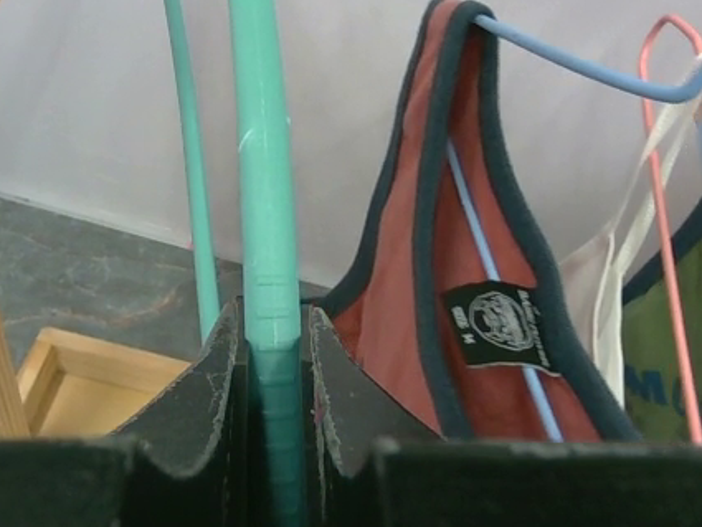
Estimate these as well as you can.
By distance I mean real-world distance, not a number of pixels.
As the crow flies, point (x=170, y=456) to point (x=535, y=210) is 0.583 m.
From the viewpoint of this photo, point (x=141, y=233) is 0.685 m away.
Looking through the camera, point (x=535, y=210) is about 0.615 m away.
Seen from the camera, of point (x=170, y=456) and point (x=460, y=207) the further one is point (x=460, y=207).
